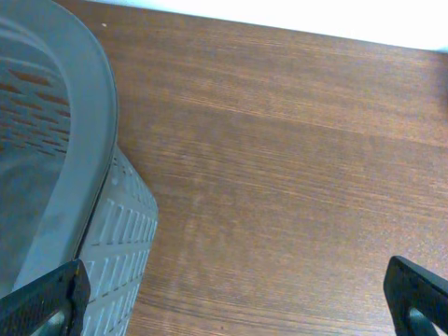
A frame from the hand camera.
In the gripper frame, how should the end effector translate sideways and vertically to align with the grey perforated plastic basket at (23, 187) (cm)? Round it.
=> 27 cm to the left, 12 cm down
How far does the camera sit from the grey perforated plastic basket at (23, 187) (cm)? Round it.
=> around 38 cm
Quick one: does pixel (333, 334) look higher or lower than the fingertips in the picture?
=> lower
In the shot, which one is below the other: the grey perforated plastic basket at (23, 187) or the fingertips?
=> the fingertips
